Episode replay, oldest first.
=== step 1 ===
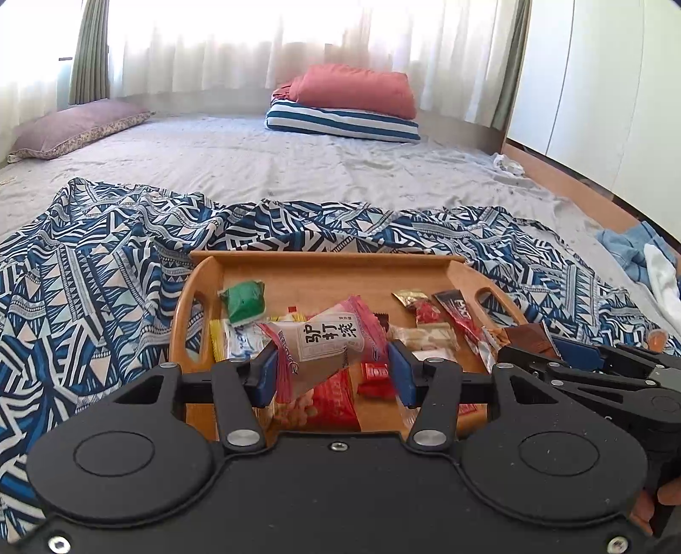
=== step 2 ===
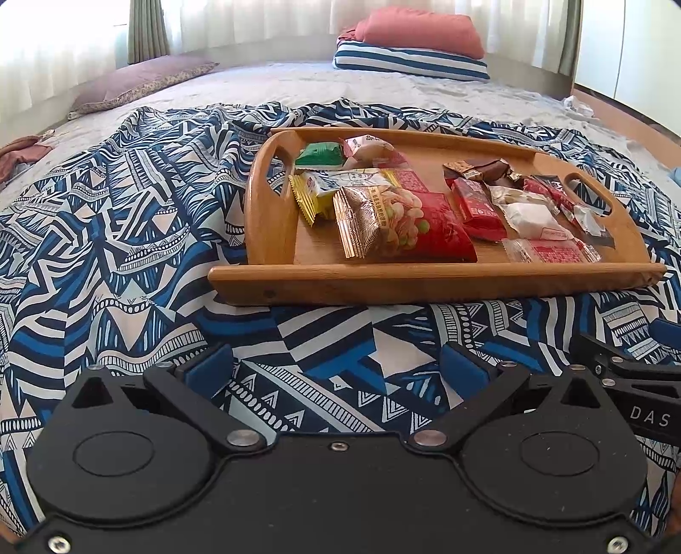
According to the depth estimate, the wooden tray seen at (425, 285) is 16.2 cm from the camera.
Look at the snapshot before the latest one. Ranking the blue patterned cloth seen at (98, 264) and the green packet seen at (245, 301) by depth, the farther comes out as the blue patterned cloth.
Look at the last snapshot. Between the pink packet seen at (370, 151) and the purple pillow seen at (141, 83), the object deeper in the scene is the purple pillow.
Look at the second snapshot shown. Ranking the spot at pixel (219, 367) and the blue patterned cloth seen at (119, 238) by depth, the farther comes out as the blue patterned cloth seen at (119, 238).
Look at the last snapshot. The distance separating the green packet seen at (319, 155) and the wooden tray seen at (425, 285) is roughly 15.0 cm.
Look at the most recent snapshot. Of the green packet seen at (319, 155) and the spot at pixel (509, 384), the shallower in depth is the spot at pixel (509, 384).
